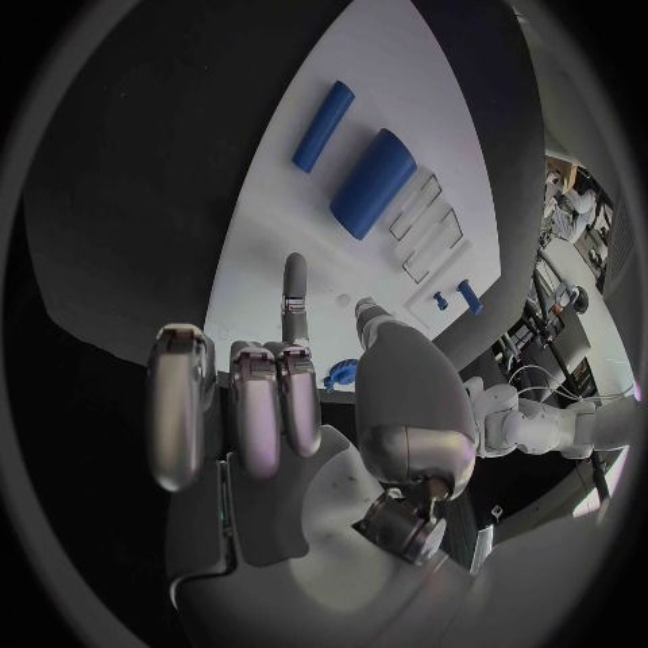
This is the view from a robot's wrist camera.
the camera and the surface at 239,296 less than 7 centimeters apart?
no
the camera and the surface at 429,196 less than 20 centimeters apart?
yes
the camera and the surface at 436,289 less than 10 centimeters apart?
no
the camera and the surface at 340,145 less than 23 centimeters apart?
yes
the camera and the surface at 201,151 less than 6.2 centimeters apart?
no
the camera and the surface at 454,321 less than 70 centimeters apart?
yes
